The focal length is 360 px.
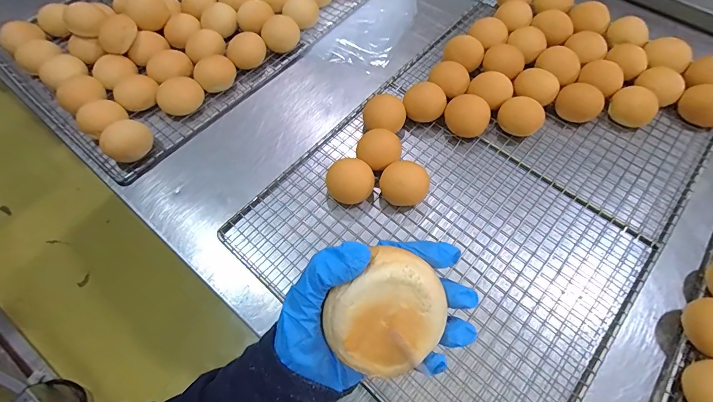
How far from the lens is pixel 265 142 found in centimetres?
65.3

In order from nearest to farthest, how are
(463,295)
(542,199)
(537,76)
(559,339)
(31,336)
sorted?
(463,295) < (559,339) < (542,199) < (537,76) < (31,336)

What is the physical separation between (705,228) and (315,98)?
0.677 m

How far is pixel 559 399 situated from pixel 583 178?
350mm

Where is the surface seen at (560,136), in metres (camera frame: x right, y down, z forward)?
(0.365, -0.116, 0.648)

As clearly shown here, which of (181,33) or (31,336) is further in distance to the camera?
(31,336)

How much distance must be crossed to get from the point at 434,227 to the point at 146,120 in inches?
21.96

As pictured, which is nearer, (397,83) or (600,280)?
(600,280)

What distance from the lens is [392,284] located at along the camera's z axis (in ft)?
0.673

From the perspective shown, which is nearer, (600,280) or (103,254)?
(600,280)

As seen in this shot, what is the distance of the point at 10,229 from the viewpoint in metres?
1.526

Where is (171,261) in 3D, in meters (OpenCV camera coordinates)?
(-0.882, 0.290, 1.726)

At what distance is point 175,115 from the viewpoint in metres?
0.677

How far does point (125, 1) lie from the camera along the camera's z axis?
738mm

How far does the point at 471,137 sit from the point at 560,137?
0.536 feet

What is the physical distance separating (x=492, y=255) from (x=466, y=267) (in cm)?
4.6

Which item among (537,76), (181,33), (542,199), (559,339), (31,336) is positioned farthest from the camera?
(31,336)

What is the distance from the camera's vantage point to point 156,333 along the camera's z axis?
1.761 metres

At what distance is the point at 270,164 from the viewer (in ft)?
2.055

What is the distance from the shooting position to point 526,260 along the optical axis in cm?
54.8

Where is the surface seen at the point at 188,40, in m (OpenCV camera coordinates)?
(-0.339, -0.322, 0.727)

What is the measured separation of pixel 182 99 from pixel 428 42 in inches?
19.72

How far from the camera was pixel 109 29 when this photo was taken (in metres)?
0.680
